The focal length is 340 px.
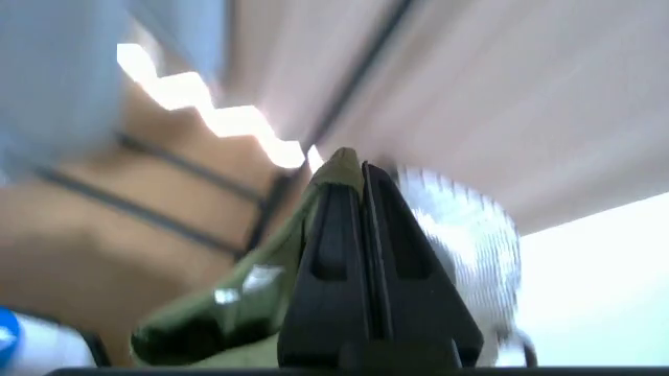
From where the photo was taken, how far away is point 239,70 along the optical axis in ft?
2.634

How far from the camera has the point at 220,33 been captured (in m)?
0.695

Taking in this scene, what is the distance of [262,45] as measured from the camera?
27.71 inches
